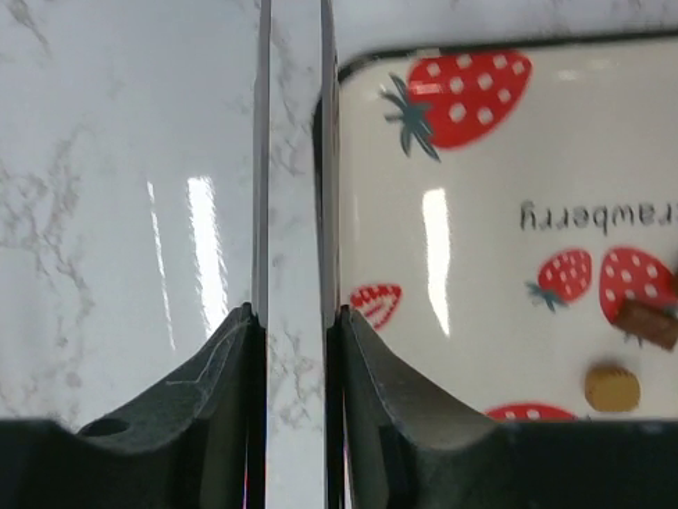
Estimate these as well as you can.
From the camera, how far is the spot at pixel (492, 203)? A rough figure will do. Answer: Approx. 34 cm.
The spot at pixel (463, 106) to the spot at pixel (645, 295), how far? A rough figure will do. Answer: Approx. 16 cm.
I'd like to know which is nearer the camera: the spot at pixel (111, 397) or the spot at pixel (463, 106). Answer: The spot at pixel (463, 106).
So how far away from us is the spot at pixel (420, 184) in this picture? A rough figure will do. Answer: Approx. 34 cm.
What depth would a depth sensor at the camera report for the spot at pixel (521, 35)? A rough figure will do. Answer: Approx. 32 cm.
